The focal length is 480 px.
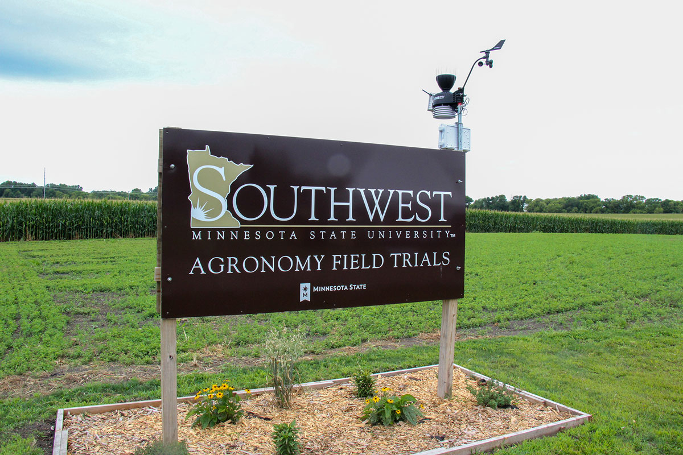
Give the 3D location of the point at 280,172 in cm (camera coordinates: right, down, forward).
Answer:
(-46, -42, 367)

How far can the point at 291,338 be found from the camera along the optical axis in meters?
4.25

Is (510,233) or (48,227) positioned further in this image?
(510,233)

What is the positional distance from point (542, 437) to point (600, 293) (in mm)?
7725

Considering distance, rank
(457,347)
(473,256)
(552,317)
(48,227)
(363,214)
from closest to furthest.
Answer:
(363,214), (457,347), (552,317), (473,256), (48,227)

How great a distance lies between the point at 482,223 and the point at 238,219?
37770mm

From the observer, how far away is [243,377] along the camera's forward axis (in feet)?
16.3

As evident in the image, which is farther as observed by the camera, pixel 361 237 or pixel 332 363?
pixel 332 363

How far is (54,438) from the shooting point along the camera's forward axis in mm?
3516

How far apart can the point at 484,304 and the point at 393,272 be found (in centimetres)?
531

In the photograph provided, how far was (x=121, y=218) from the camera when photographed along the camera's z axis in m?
23.4

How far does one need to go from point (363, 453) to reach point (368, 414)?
0.50 m

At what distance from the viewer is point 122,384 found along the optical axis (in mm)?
4785

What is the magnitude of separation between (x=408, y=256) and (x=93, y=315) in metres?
5.58

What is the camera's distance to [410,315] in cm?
785

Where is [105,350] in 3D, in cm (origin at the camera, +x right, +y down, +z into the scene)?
(-288, 149, 587)

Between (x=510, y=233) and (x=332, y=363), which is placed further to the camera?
(x=510, y=233)

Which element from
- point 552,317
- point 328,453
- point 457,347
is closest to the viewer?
point 328,453

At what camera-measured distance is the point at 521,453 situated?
3469 mm

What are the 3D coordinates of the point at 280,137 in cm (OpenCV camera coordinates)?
(-47, -68, 367)

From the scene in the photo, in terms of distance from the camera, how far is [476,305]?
29.0 ft

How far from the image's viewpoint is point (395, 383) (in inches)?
190

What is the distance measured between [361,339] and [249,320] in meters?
1.86
